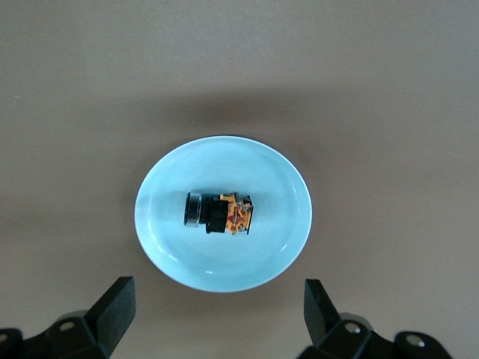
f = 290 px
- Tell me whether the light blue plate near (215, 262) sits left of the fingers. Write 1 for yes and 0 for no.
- 1
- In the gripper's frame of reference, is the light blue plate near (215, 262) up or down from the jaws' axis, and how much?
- Shift 2 inches down.
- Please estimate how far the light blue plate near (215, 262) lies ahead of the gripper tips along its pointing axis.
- 7 inches ahead.
